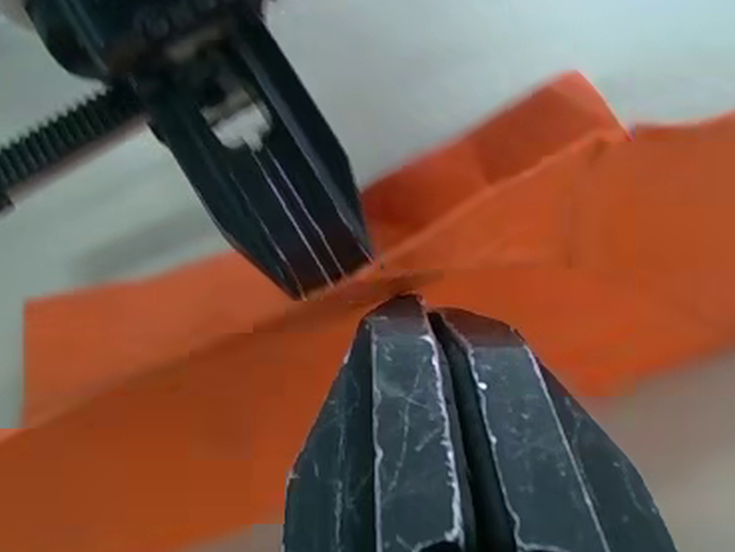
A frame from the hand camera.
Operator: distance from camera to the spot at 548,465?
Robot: around 6.5 centimeters
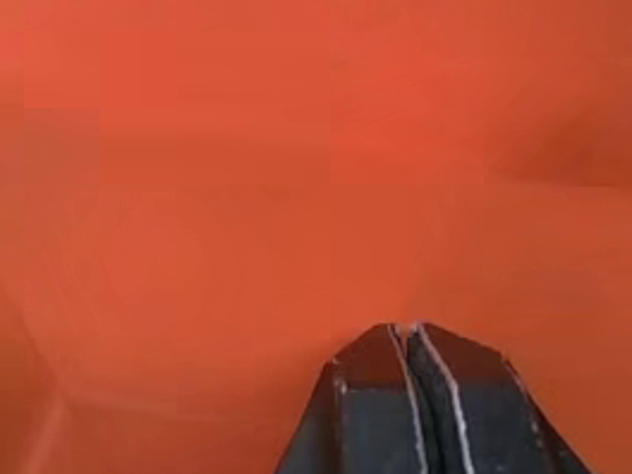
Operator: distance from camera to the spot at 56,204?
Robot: around 11.4 centimeters
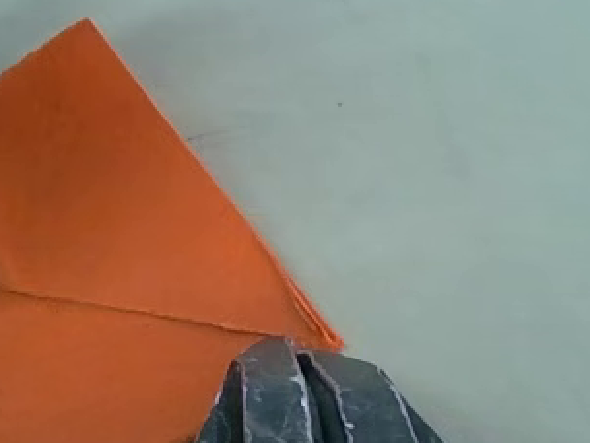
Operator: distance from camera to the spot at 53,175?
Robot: around 13.5 centimeters
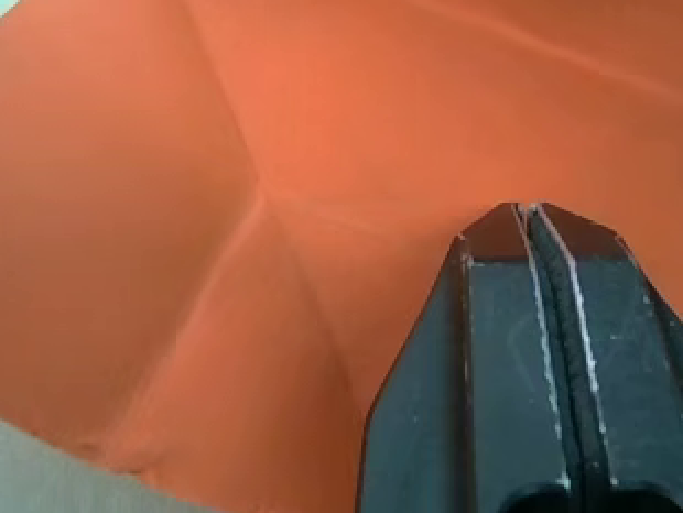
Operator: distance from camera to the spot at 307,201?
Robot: around 10.1 centimeters
